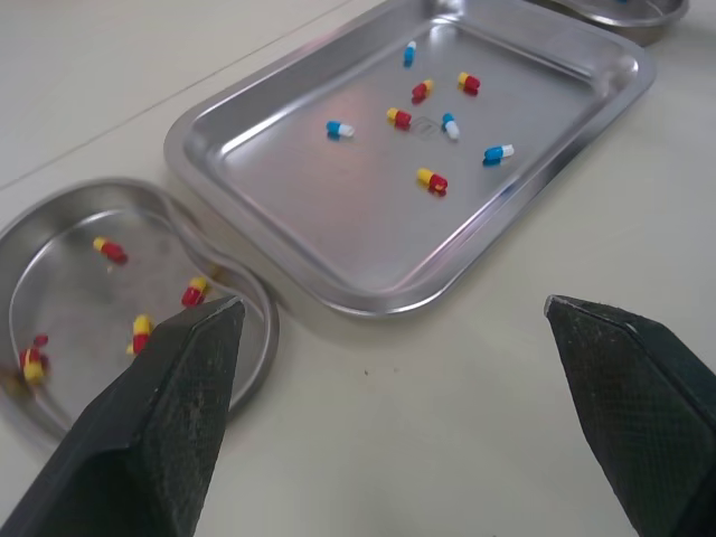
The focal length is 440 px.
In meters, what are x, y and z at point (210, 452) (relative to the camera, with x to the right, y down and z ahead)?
(-0.027, 0.033, 0.079)

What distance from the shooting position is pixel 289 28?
39.3 centimetres

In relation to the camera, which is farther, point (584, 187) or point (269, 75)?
point (269, 75)

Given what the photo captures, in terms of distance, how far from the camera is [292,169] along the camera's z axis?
290mm

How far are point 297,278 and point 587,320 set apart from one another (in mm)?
147

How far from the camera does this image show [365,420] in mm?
198

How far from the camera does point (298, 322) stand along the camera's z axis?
22.6 centimetres

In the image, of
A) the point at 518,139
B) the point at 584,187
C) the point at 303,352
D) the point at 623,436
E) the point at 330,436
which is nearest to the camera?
the point at 623,436

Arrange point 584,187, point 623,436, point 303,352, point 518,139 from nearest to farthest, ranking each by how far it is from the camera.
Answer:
point 623,436 < point 303,352 < point 584,187 < point 518,139

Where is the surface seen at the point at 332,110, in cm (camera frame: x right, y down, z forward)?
(-2.1, -11.7, 32.4)

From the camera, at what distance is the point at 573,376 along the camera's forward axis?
0.09 m

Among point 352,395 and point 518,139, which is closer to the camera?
point 352,395

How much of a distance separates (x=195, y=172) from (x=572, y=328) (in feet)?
0.75

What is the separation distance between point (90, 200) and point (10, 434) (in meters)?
0.13

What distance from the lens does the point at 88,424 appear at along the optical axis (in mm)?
58

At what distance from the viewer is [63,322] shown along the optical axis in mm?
230

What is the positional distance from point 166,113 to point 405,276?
0.747 feet

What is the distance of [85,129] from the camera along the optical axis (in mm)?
321

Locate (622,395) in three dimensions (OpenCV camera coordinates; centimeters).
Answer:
(4.5, 2.2, 7.6)

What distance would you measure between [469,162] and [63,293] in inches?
9.98

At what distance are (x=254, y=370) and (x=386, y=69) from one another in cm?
27.0

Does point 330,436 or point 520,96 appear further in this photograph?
point 520,96

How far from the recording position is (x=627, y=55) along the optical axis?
314 millimetres
